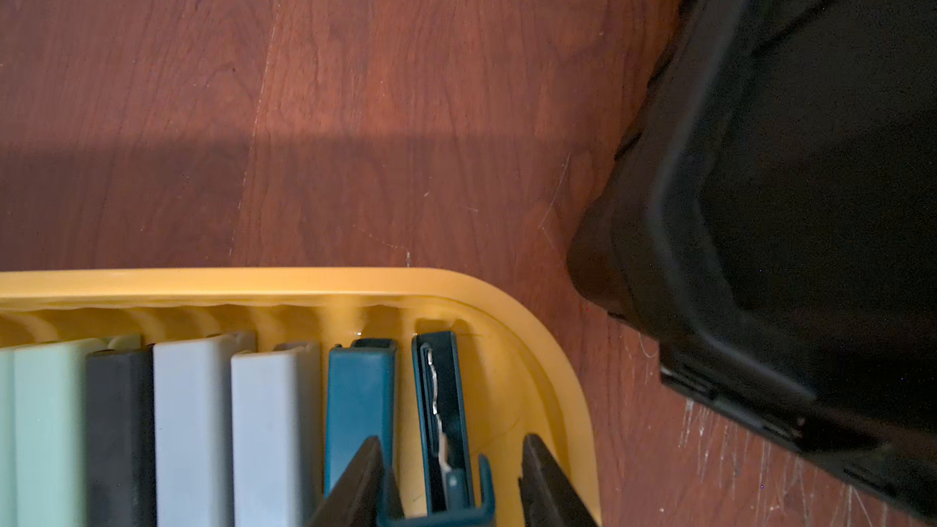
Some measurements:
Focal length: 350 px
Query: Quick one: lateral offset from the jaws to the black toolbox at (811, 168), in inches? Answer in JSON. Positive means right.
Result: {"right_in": 1.9}
